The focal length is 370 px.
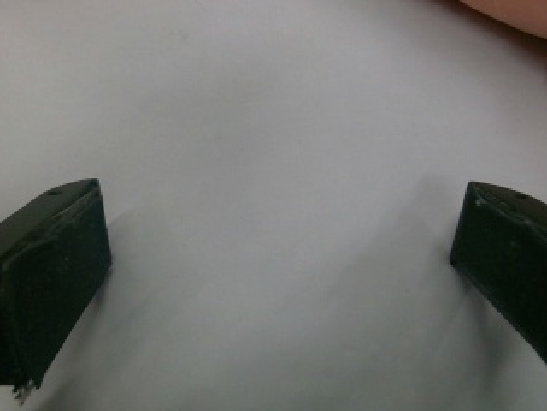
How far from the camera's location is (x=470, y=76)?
0.437 feet

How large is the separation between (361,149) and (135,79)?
7.7 cm

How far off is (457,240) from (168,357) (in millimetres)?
75

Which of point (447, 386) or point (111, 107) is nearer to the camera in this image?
point (447, 386)

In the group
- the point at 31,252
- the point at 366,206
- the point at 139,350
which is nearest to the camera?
the point at 31,252

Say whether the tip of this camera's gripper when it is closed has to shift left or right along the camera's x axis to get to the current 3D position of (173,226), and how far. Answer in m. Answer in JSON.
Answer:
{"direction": "left", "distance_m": 0.032}

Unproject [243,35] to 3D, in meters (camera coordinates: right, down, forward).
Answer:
(-0.011, -0.061, 0.132)

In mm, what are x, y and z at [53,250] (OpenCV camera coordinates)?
(-39, 8, 64)

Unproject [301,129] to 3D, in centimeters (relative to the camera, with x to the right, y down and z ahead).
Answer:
(0.9, -2.4, 11.8)

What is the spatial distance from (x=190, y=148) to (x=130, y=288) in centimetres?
4.4

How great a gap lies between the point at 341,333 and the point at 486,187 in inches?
1.90

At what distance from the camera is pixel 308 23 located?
0.450ft

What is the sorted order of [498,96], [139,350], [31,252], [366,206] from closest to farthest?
1. [31,252]
2. [139,350]
3. [366,206]
4. [498,96]

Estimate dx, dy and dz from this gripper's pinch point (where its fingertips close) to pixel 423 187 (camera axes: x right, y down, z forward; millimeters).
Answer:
(40, -12, 1)

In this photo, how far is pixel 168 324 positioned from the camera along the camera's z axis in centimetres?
9.1

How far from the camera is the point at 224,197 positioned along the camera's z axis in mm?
106

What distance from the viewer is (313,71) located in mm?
128

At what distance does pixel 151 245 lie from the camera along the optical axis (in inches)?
3.87

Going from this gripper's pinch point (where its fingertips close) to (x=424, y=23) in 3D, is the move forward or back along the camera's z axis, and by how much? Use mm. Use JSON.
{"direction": "forward", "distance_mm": 28}

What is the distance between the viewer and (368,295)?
0.323ft

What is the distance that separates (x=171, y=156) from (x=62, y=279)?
52 mm

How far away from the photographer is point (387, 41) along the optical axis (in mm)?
136

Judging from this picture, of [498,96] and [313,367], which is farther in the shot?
[498,96]

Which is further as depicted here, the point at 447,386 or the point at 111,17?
the point at 111,17

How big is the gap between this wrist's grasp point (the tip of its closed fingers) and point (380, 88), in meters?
0.058

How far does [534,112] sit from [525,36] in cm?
3.7

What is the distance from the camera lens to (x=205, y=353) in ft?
0.291
